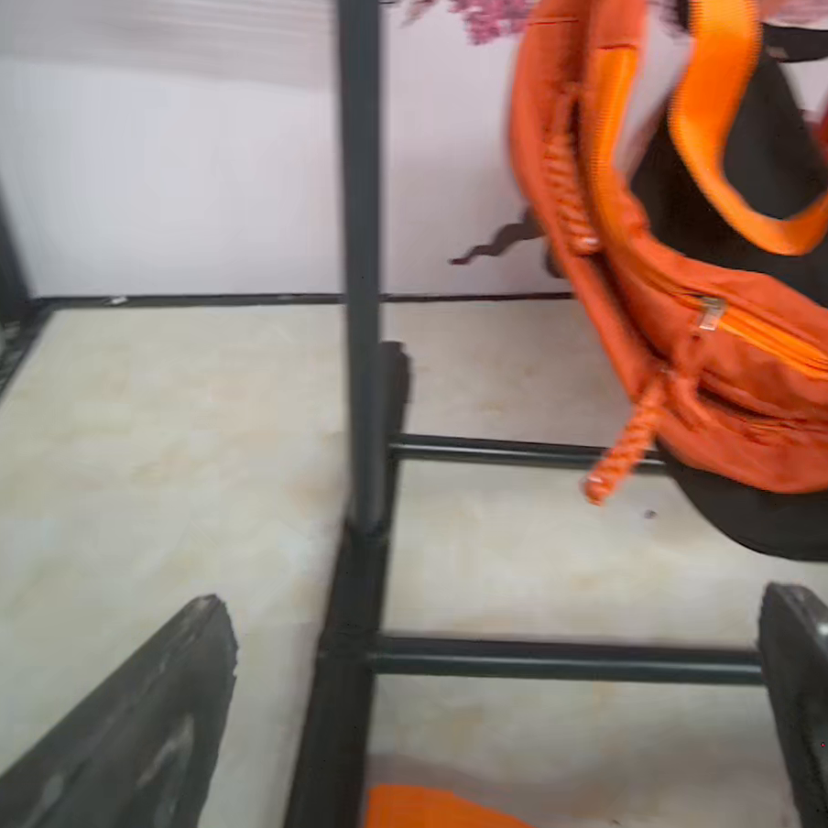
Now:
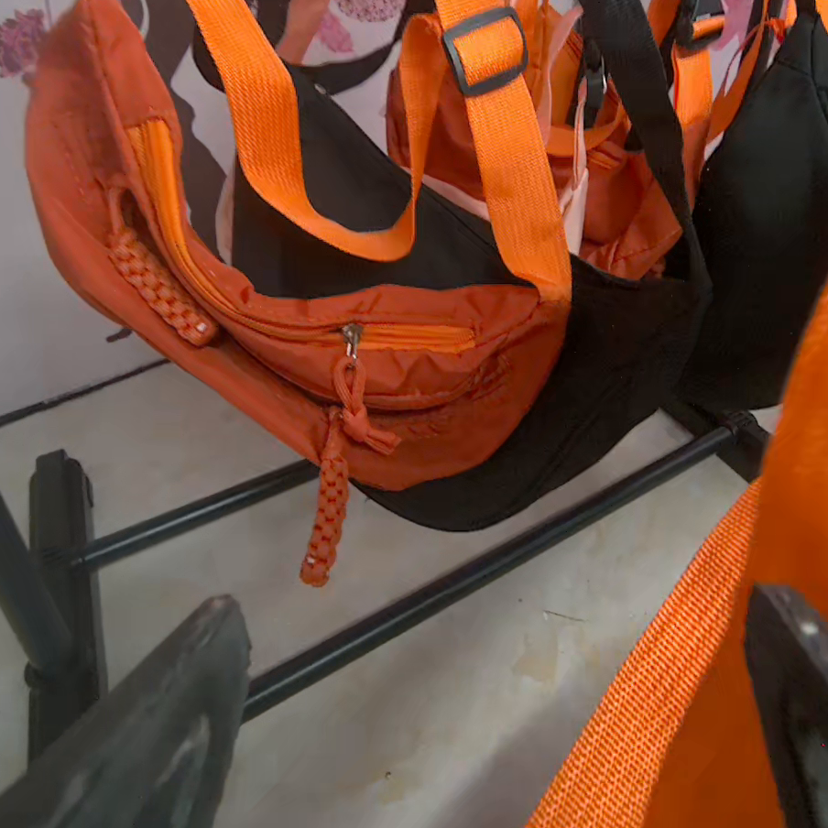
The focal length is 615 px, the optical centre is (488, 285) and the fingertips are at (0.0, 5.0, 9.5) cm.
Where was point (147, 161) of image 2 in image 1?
[604, 81]
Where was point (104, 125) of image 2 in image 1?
[582, 37]
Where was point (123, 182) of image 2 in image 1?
[577, 92]
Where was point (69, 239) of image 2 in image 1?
[523, 122]
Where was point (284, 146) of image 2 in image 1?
[721, 102]
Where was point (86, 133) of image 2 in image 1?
[566, 39]
